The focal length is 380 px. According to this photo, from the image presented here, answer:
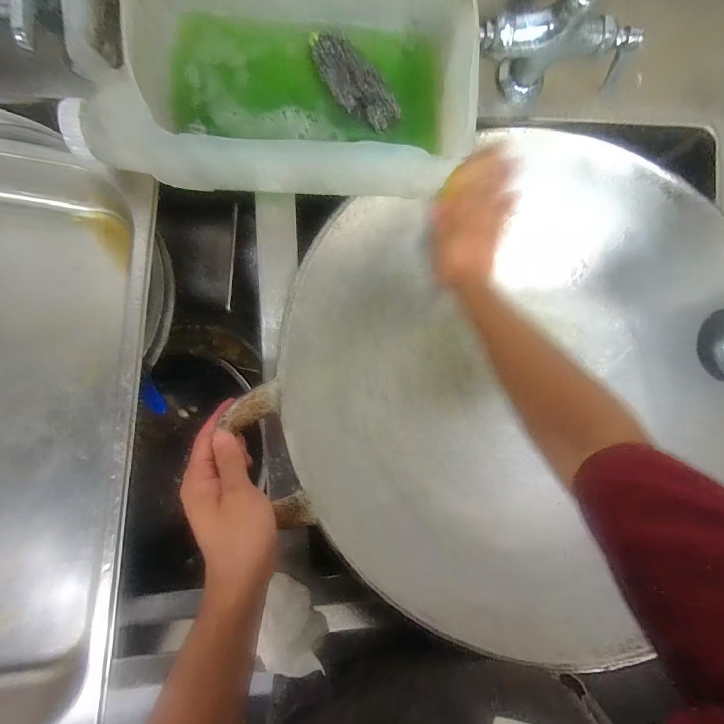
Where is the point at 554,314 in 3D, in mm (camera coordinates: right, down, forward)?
(284, -69, 565)

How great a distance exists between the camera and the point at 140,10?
33.4 cm

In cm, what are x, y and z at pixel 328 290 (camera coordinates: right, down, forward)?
(-3.8, -8.1, 44.0)

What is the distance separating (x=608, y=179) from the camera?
0.480 metres

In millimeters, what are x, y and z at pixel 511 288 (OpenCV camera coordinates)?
(222, -108, 570)

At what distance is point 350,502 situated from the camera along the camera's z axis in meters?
0.401

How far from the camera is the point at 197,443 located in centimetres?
31.5

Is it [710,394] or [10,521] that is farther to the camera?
[710,394]

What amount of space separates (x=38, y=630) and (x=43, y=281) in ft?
1.136

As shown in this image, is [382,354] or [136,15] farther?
[382,354]

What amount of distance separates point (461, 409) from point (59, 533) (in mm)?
482

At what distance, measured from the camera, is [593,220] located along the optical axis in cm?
50.9

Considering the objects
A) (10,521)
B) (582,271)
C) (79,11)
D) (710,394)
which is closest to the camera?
(79,11)

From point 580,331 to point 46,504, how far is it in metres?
0.683

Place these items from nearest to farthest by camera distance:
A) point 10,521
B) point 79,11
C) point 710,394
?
point 79,11 → point 10,521 → point 710,394

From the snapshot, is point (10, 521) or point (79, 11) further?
point (10, 521)

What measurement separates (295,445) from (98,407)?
212 mm

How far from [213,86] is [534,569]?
2.059ft

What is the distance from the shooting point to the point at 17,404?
391mm

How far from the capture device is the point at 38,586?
0.379 m

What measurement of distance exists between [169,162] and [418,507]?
1.417ft

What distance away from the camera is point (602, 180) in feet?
1.584

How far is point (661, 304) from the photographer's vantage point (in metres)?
0.500
